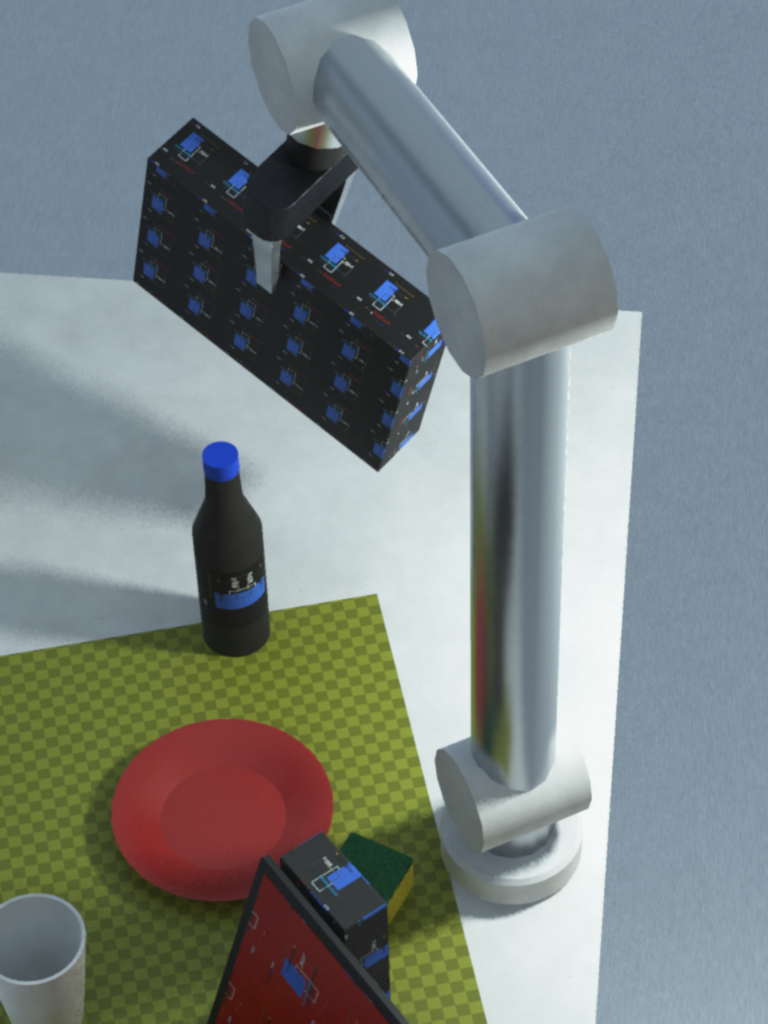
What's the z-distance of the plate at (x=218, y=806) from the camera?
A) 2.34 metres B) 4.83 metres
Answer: A)
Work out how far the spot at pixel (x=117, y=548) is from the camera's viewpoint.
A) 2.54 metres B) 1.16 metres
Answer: A)
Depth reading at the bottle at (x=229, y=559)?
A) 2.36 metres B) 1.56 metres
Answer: A)
